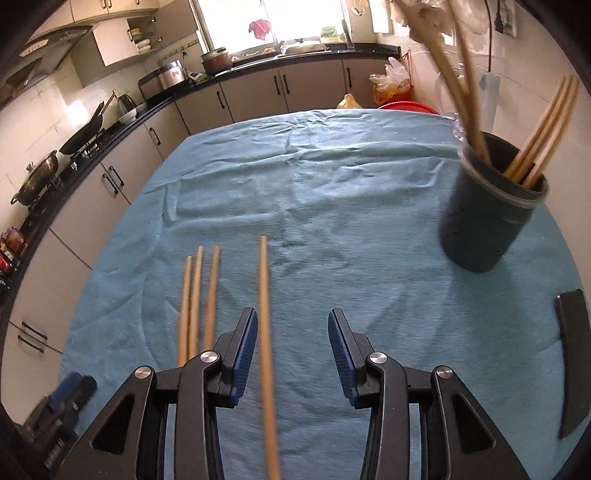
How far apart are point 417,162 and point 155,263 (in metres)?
0.355

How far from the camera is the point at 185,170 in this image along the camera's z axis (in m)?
0.354

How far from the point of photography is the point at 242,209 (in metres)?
0.253

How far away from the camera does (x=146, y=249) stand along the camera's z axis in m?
0.248

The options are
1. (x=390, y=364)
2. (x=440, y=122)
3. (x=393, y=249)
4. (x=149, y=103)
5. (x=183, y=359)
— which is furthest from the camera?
(x=149, y=103)

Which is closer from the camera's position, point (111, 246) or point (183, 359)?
point (183, 359)

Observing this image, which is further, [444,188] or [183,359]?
[444,188]

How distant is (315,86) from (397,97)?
1.582ft

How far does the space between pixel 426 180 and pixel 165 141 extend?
1.432 metres

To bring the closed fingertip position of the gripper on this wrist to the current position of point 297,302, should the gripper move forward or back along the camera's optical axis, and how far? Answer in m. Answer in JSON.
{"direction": "forward", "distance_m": 0.046}

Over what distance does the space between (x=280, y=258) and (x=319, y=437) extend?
0.149 metres

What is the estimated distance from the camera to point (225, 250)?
0.221 meters

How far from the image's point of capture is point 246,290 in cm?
18.9

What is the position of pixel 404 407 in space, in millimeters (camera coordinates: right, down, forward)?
(34, 45, 50)

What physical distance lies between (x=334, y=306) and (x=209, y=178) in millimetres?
261

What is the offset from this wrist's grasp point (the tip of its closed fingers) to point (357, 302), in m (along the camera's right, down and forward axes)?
(0.049, -0.001, 0.037)

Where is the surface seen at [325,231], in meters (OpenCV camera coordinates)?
(0.032, -0.023, 0.212)

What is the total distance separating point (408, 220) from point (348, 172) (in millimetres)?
100

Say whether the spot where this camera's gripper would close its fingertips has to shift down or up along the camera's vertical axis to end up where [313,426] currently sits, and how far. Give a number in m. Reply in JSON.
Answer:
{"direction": "down", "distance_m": 0.076}

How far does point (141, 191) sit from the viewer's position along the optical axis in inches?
13.85

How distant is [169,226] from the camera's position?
26.5 centimetres

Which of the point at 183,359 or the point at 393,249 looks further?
the point at 393,249

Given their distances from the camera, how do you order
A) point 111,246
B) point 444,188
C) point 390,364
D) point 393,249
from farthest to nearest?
point 111,246, point 444,188, point 393,249, point 390,364

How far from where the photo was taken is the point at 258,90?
1.088 metres

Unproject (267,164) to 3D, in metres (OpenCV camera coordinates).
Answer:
(-0.033, -0.128, 0.301)

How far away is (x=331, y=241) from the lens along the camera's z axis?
0.204m

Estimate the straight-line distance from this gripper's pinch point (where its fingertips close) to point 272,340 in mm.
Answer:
43
